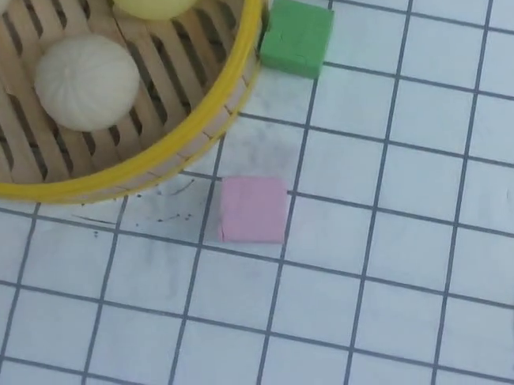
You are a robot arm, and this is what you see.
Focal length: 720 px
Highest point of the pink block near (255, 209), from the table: 4 cm
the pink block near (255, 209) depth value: 39 cm
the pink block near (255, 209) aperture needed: 4 cm
